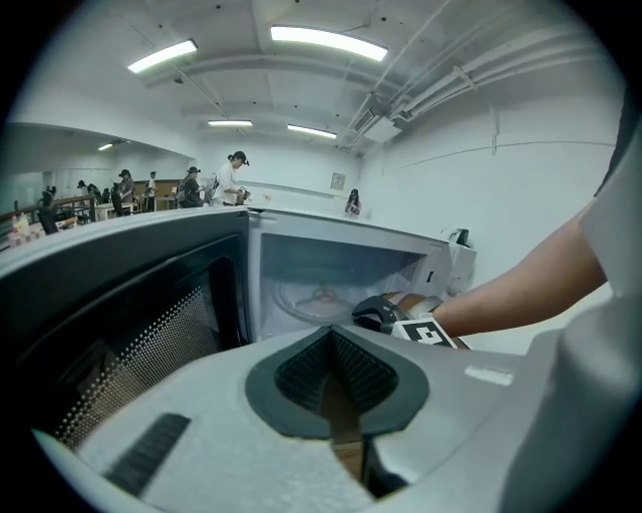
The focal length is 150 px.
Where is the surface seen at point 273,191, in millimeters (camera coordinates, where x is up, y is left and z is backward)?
(1975, 1692, -4511)

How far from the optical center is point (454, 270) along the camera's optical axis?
0.234 meters

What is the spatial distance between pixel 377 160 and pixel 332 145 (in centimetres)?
169.6

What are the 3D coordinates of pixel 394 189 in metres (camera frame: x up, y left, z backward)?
(1.318, -1.411, -2.851)

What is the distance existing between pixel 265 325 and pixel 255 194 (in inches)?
201.60

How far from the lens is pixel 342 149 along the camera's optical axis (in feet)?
14.532

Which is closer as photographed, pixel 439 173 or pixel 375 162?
pixel 439 173

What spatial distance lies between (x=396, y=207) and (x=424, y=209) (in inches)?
29.82

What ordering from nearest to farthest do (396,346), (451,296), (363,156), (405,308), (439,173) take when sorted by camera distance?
(396,346), (405,308), (451,296), (439,173), (363,156)

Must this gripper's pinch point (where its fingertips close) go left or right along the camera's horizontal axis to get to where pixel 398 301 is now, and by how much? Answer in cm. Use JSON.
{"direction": "right", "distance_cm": 10.4}

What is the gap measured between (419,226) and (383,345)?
2.539 m

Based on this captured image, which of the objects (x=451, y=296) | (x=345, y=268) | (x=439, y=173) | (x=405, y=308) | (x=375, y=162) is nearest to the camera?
(x=405, y=308)

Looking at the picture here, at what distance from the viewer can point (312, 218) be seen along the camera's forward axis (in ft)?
0.610

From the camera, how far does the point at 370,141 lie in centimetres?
369.9

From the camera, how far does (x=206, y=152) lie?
142.42 inches

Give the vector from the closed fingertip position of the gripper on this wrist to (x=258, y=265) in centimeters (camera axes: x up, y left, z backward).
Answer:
(3.8, 9.9, -8.3)

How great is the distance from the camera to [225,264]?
5.28 inches

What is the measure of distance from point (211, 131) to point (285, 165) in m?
2.874

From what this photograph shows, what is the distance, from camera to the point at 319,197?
483.1 cm

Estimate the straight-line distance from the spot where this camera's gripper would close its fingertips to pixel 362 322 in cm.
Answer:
20.4

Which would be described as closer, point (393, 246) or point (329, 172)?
point (393, 246)

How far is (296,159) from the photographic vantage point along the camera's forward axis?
169.61 inches

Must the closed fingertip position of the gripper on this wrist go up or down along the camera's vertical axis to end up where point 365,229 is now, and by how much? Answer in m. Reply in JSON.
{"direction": "up", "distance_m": 0.086}

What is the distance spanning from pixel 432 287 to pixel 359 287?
0.223 m

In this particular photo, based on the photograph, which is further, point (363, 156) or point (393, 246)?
point (363, 156)

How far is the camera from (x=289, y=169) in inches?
171.97

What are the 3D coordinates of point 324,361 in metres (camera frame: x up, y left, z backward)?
(-0.075, 0.001, -0.092)
